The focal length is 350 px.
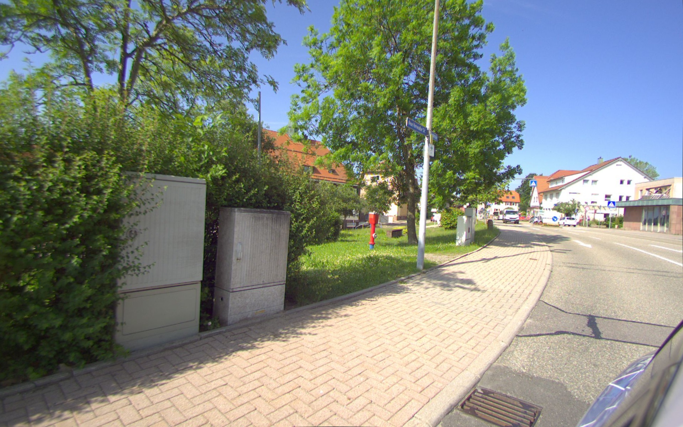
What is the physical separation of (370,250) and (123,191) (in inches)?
359

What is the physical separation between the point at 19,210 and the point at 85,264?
22.4 inches

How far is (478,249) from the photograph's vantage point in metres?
11.8

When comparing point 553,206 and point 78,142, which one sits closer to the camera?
point 78,142

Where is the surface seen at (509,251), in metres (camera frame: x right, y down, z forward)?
(5.80, 1.36, 11.83)

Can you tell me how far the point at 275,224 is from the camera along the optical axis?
415cm

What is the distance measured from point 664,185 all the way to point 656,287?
5986 cm

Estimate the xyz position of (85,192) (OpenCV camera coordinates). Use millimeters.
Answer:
(-1951, -127, 2746)

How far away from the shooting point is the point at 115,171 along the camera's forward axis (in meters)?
2.94

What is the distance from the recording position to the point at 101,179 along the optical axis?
276 centimetres

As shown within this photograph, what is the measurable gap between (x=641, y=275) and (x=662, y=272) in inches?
49.2

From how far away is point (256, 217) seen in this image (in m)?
3.91

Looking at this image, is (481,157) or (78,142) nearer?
(78,142)

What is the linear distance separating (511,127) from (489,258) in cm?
758

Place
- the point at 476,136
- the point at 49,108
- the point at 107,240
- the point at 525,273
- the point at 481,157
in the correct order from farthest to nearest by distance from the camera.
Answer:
the point at 481,157
the point at 476,136
the point at 525,273
the point at 49,108
the point at 107,240

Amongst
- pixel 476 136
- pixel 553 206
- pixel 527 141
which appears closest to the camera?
pixel 476 136

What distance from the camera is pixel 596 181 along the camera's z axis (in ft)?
219

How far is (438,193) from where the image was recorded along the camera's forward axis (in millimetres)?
12174

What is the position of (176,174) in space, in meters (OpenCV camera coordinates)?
(-1.61, -0.34, 3.54)

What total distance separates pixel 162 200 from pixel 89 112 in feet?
3.99

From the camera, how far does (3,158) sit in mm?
2485

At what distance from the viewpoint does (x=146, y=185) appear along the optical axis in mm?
2979
